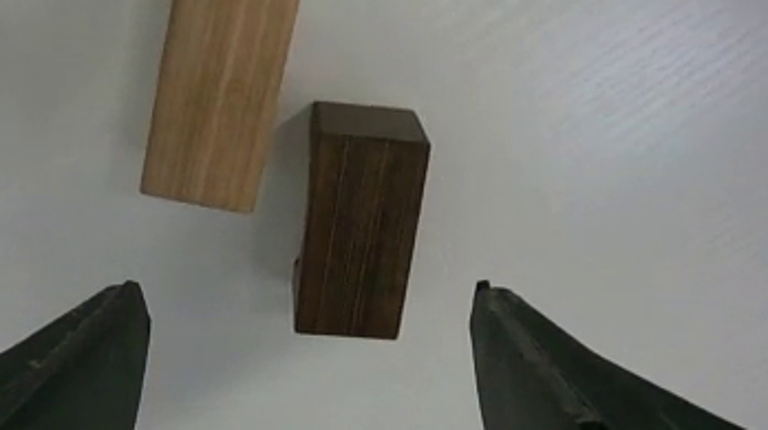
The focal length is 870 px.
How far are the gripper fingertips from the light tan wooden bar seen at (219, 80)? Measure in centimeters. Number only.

8

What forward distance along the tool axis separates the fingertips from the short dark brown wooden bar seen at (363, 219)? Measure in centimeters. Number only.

6

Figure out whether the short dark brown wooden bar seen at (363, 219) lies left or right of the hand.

right

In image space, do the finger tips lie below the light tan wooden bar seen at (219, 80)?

yes

